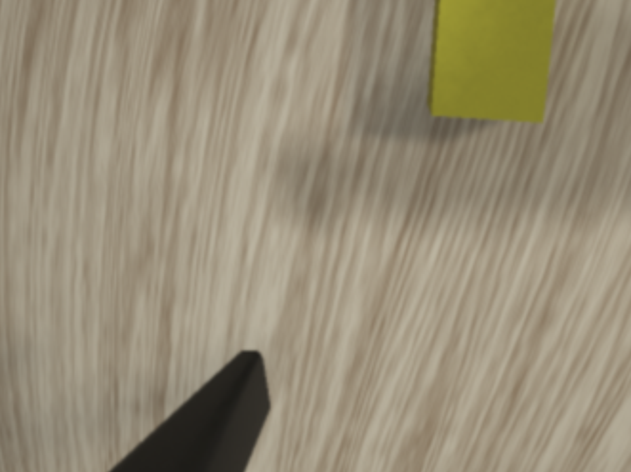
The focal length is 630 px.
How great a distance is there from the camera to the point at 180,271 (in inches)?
9.11

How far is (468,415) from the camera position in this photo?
0.796ft

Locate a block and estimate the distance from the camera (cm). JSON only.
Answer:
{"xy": [494, 10], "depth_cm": 16.7}

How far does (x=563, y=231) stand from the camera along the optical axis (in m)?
0.21

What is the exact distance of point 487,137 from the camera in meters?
0.20

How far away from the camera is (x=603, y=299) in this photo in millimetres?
219

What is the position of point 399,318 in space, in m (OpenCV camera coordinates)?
(0.030, 0.031, 0.229)

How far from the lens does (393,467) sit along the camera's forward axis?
256mm

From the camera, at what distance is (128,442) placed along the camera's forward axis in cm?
26.6

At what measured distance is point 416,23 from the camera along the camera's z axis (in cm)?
19.1
